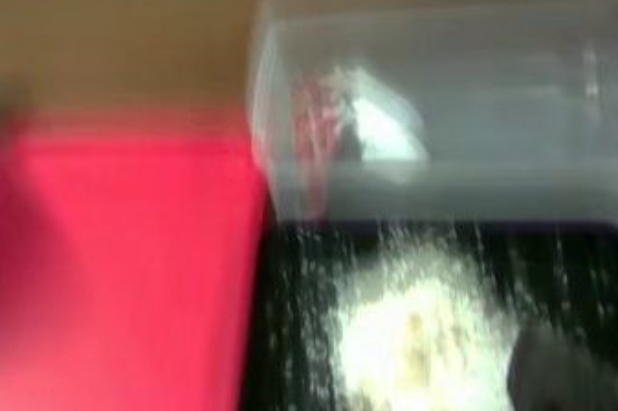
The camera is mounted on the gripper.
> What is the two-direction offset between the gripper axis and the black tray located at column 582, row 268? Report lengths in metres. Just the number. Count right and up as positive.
0.26, -0.20
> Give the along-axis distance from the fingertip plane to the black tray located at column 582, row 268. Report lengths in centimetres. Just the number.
28
